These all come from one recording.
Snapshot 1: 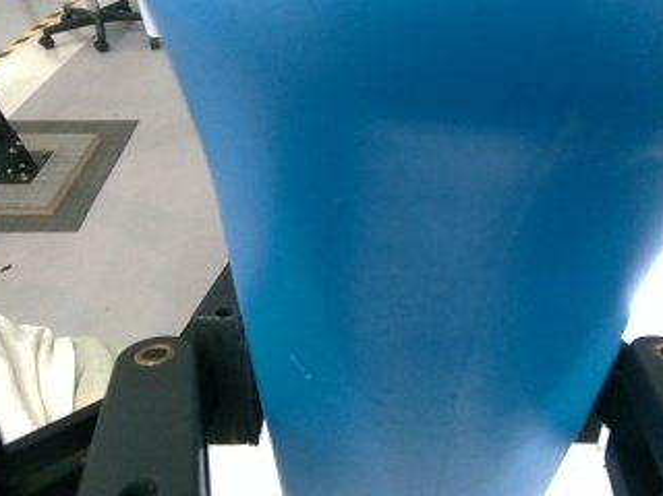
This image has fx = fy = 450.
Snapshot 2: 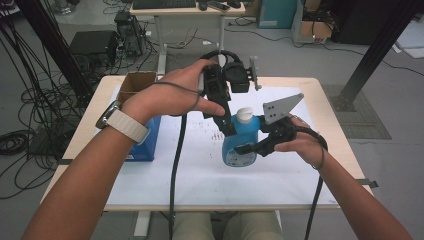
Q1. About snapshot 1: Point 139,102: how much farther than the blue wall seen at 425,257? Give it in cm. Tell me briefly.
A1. 168 centimeters farther.

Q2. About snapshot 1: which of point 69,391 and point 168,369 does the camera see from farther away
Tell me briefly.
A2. I think point 69,391.

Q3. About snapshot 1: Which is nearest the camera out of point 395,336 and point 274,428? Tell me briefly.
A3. It looks like point 395,336 is nearer.

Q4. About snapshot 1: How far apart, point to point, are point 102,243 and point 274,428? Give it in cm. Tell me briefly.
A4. Around 128 centimeters, point to point.

